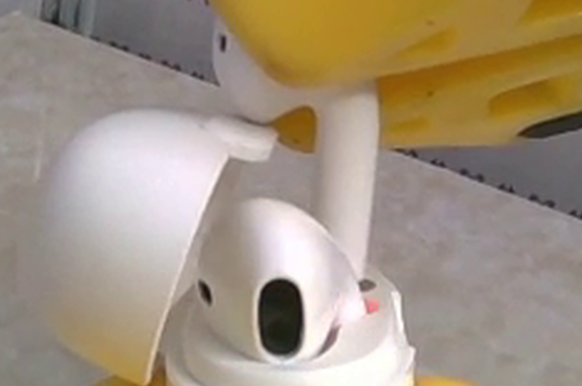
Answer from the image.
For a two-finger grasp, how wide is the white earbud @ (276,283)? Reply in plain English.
Looks like 12 mm.
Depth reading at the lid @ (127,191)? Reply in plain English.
Depth: 78 mm.
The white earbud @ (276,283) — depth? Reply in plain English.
Around 76 mm.
